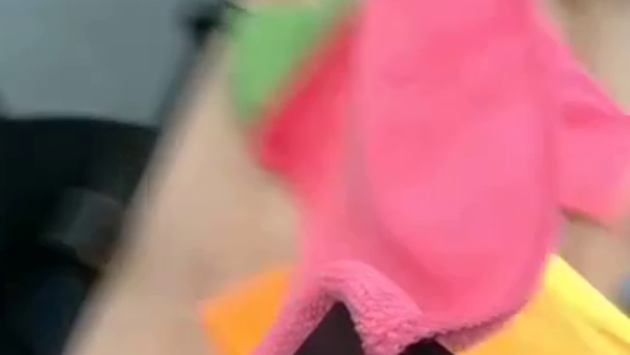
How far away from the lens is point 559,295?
39.0cm

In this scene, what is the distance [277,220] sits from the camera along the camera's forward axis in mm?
447

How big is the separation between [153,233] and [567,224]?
0.320 m

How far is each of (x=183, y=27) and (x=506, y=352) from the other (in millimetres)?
417

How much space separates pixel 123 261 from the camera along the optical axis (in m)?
0.430

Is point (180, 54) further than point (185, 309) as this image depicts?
Yes

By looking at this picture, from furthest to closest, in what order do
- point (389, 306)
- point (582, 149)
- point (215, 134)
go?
1. point (215, 134)
2. point (582, 149)
3. point (389, 306)

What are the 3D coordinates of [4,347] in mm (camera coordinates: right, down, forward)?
(-219, 119, 394)

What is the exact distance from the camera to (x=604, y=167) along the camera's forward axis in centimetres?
43.5

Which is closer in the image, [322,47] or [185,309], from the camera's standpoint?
[185,309]

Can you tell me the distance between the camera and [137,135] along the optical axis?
497 mm

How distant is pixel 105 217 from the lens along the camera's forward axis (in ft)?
1.293

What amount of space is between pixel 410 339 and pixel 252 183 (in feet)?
1.274

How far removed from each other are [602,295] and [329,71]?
27.2cm

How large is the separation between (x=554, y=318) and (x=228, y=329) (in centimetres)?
22.1

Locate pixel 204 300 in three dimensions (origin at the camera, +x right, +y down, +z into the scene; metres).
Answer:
(-0.080, 0.089, 0.410)

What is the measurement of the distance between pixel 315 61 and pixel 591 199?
246 mm

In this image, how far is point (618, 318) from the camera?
388mm

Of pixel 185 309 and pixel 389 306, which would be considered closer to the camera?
pixel 389 306

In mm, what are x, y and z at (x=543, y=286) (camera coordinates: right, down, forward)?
(159, 76, 393)

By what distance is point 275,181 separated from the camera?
46.8 centimetres

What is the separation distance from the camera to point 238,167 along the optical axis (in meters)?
0.475

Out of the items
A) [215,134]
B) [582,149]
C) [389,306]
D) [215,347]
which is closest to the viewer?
[389,306]
